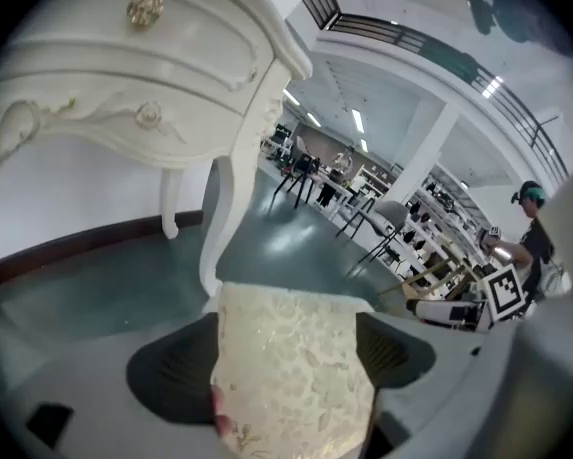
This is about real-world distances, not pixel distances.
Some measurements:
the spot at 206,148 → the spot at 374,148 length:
6.085 meters
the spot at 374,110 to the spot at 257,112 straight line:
4.246 meters
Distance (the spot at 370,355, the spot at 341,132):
6.097 meters
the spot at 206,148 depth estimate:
0.200 meters
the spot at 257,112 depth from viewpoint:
0.240 meters
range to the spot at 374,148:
4.566 meters
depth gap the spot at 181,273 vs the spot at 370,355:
0.485 meters
